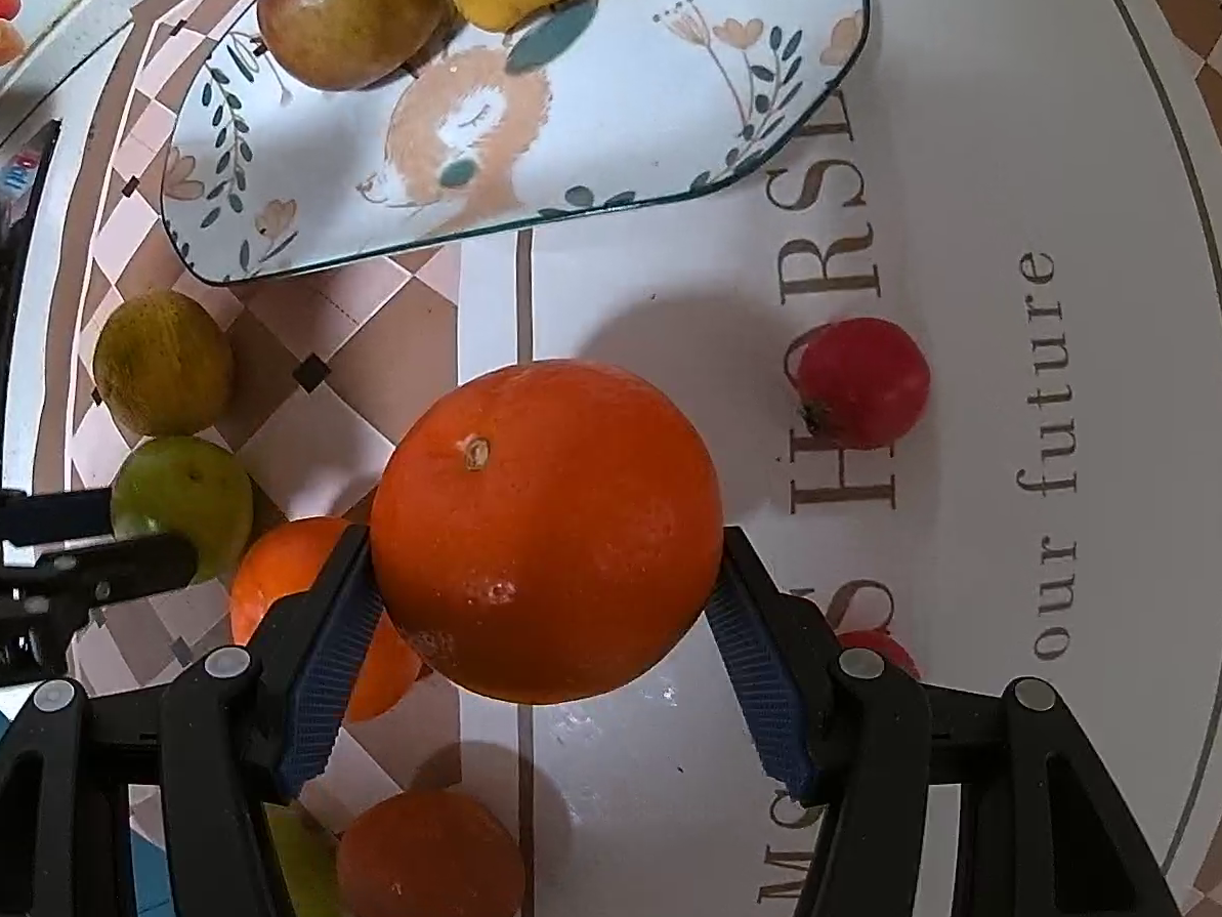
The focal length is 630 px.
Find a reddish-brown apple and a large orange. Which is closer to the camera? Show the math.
Reddish-brown apple: pixel (352, 7), depth ≈ 17.1 cm
Large orange: pixel (547, 530), depth ≈ 8.7 cm
Comparison: 8.7 < 17.1
Closer: large orange
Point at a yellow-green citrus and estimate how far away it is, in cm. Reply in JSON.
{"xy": [163, 361], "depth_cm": 19.1}
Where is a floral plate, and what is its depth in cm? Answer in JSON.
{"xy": [649, 110], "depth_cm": 17.4}
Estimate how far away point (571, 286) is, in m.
0.184
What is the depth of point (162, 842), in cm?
22.5
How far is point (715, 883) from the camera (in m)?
0.137
